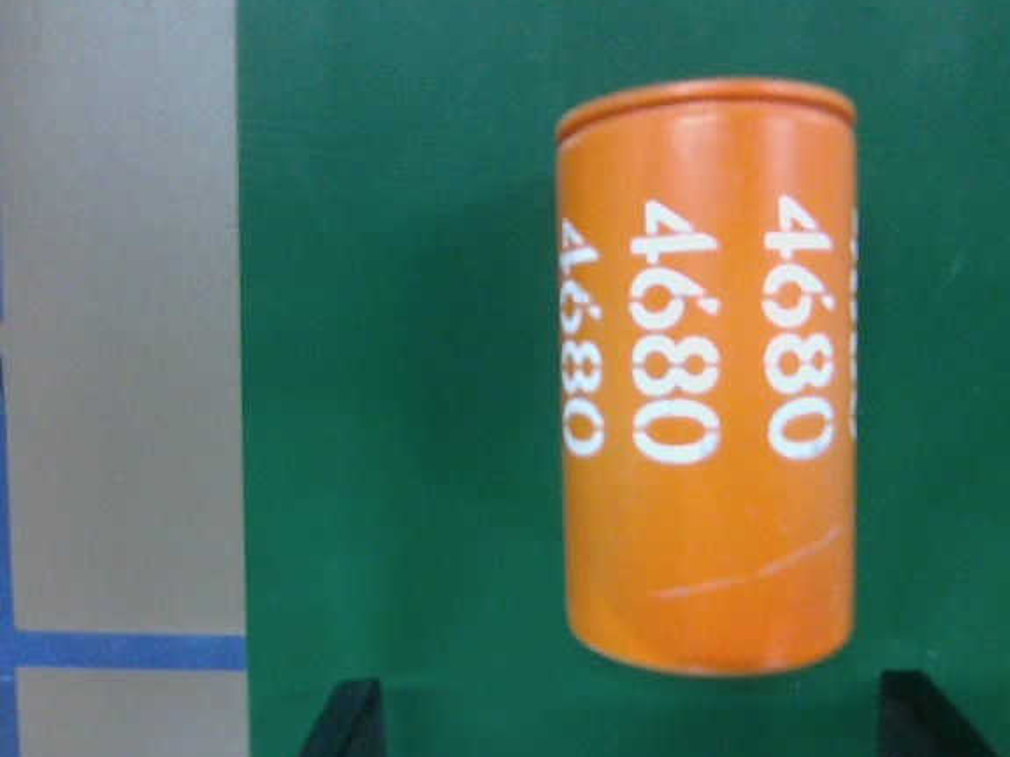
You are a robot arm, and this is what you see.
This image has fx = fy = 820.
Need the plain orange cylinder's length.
8.1 centimeters.
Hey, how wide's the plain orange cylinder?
4.3 centimeters.
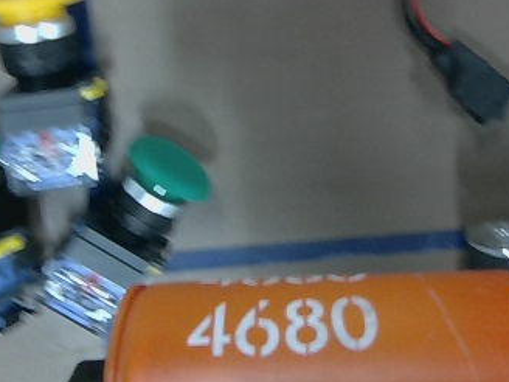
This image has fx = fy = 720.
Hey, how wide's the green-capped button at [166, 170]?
3.6 centimeters.
